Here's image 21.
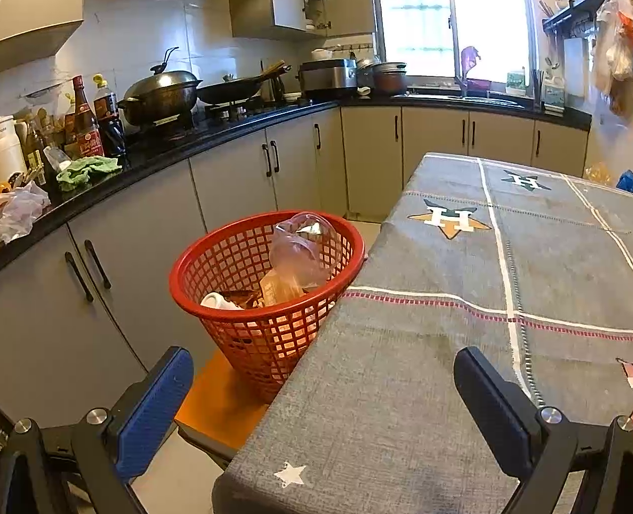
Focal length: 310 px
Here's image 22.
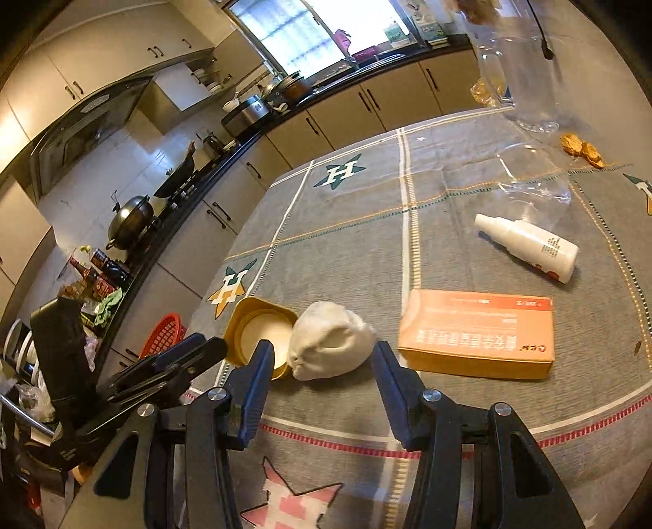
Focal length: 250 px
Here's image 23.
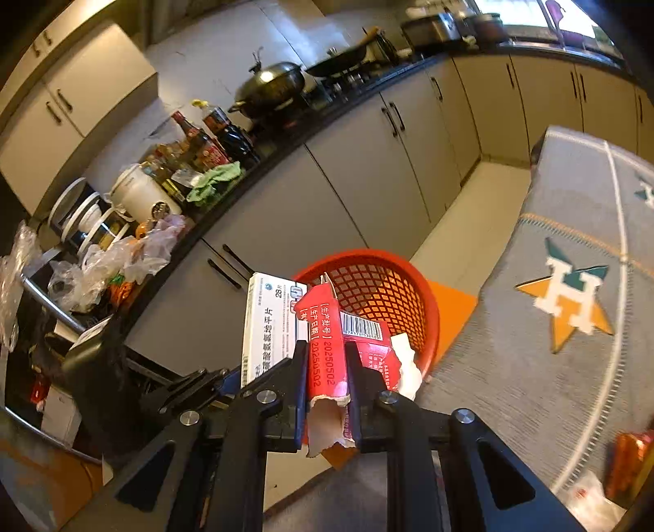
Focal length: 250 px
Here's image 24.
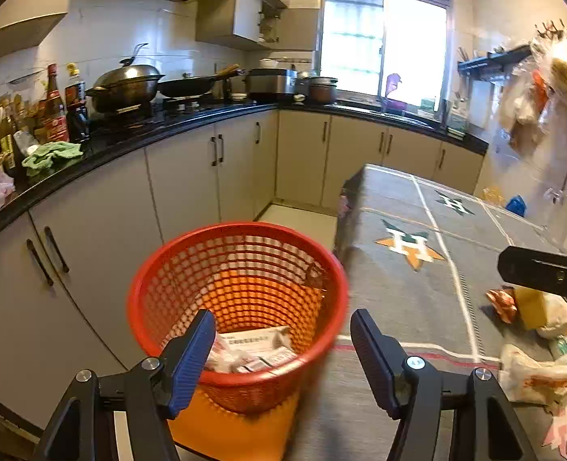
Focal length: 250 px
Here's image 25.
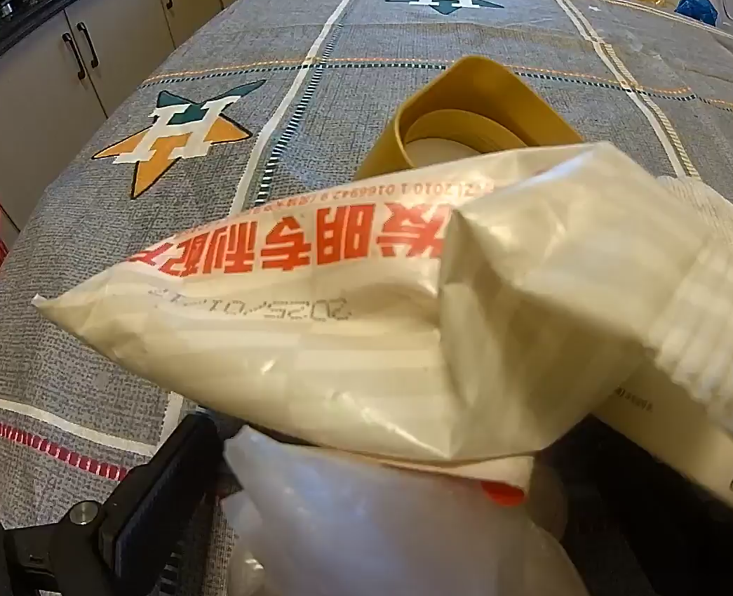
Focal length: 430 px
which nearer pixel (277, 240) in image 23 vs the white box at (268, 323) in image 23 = The white box at (268, 323) in image 23
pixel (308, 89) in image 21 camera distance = 1.631 m
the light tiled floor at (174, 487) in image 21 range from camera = 0.638 m
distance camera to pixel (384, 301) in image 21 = 0.242 m
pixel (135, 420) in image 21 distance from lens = 0.065 m
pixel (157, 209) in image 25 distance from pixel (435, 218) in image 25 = 0.149 m
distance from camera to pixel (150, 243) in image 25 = 0.160 m
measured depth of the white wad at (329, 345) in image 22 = 0.154 m
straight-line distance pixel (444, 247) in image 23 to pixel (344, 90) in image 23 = 0.824 m
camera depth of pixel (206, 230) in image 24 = 0.292 m
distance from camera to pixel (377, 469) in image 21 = 0.130 m
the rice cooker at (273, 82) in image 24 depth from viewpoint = 1.428 m
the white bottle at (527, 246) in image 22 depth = 0.137 m
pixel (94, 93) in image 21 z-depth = 0.693 m
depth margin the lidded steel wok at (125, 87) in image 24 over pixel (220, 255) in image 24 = 0.335 m
